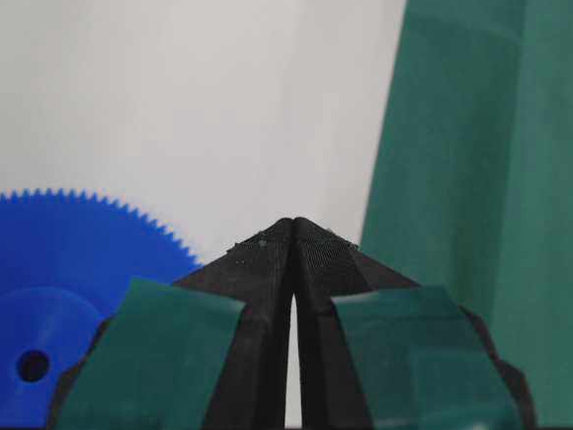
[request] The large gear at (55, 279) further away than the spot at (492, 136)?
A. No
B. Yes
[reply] A
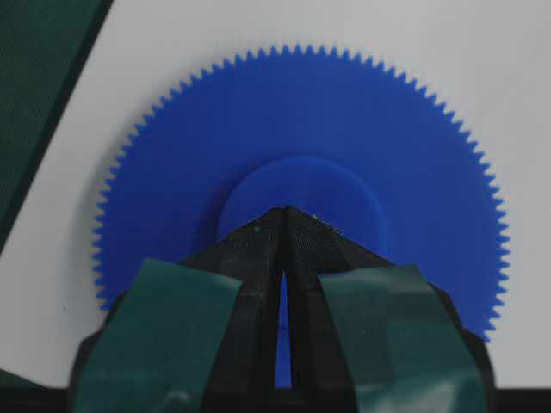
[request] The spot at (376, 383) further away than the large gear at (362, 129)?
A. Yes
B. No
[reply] B
